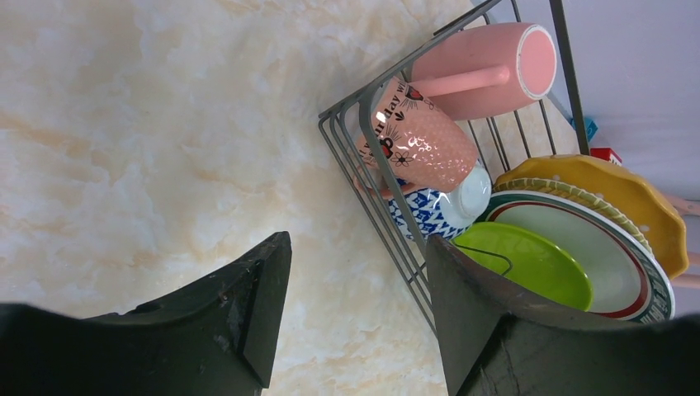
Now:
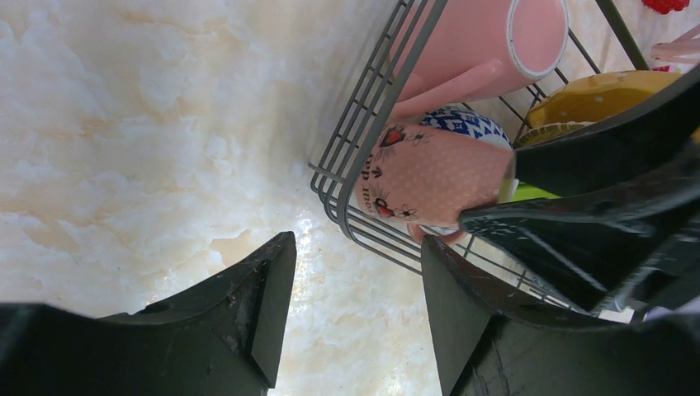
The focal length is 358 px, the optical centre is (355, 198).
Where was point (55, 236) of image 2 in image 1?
hidden
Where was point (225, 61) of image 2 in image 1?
[265, 215]
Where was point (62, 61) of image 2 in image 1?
[138, 203]
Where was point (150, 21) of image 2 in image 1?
[217, 179]
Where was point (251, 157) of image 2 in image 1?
hidden
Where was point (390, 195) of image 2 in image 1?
moved
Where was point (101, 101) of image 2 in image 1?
[156, 238]
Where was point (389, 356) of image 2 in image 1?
out of view
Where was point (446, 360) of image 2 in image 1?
on the gripper
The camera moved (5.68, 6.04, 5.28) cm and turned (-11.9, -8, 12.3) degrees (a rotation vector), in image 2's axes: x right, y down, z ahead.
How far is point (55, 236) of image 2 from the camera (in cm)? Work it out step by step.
In image 1: hidden, so can't triangulate
Estimated depth ≈ 21.9 cm
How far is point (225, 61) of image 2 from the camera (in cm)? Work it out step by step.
In image 1: (265, 215)
Lens distortion: small
Without the rotation = (265, 215) rotated by (11.9, 8, -12.3) degrees = (314, 154)
Disparity in y = 154 - 61 = 93 px
Pixels from centre = 154 - 198 = -44 px
Depth = (focal length · move down - pixels from centre · move ahead) / disparity = (358 · 6.04 - (-44) · 5.28) / 93 = (2162.32 - (-232.32)) / 93 = 2394.64 / 93 = 25.7 cm
